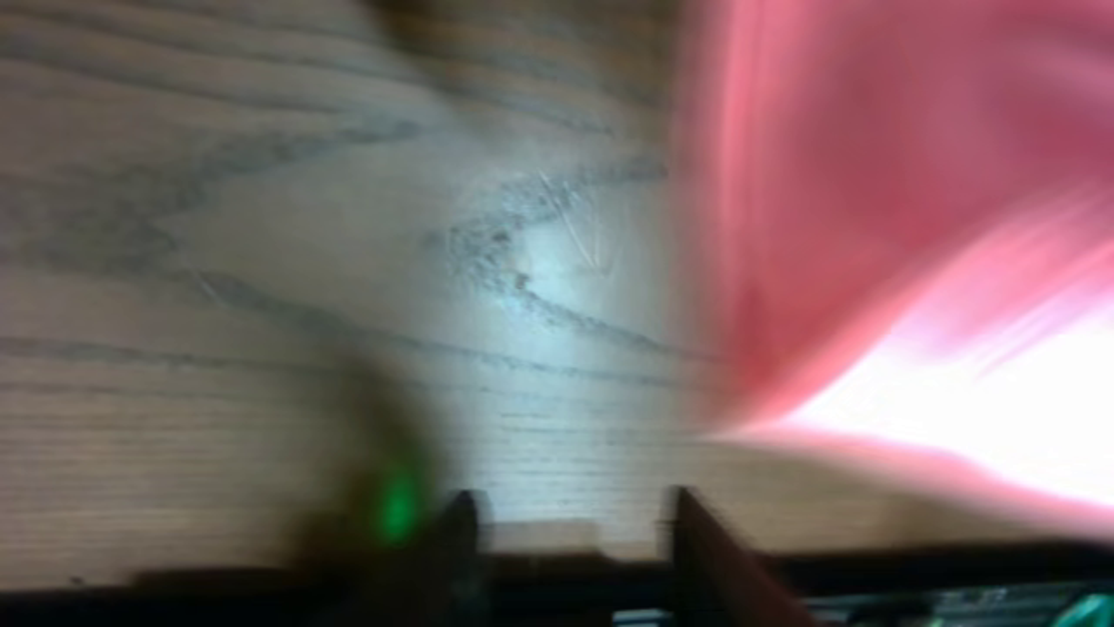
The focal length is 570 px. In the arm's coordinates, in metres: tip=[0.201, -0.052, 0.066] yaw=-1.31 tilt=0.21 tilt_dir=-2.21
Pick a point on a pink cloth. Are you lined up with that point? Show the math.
Pink cloth: at (899, 121)
Where the gripper would land: (520, 268)
Error right in the picture ≈ 0.101 m
Error up in the picture ≈ 0.039 m
Picture right, in the arm's axes = (cos(yaw), sin(yaw)) = (cos(-1.31), sin(-1.31)) = (0.258, -0.966)
Picture up, in the arm's axes = (-sin(yaw), cos(yaw)) = (0.966, 0.258)
Move = error right * picture right + error up * picture up = 0.101 * (0.258, -0.966) + 0.039 * (0.966, 0.258) = (0.064, -0.088) m
Target = tip + move = (0.201, -0.052) + (0.064, -0.088) = (0.265, -0.140) m
Distance to move = sqrt(0.064^2 + (-0.088)^2) = 0.109 m
Lined up (within 0.02 m)? 0.109 >= 0.02, so no
